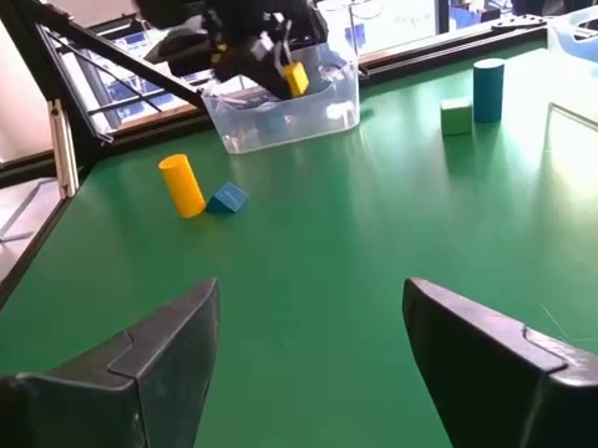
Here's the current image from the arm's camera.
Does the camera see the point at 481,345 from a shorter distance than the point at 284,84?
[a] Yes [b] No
a
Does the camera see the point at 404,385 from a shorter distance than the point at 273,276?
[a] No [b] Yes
b
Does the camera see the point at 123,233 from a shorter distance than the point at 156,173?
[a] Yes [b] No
a
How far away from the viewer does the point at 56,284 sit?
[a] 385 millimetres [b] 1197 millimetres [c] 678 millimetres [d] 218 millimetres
a
